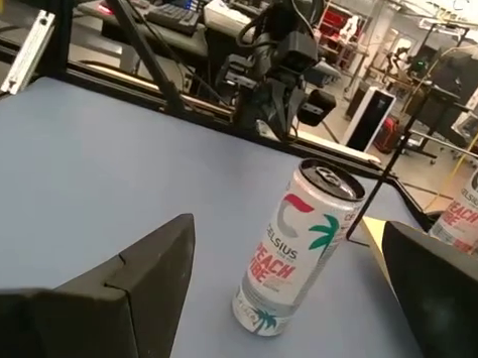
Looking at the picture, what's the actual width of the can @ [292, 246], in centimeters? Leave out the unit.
5.2
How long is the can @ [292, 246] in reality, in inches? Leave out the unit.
6.4
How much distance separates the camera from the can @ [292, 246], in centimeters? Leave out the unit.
24.3
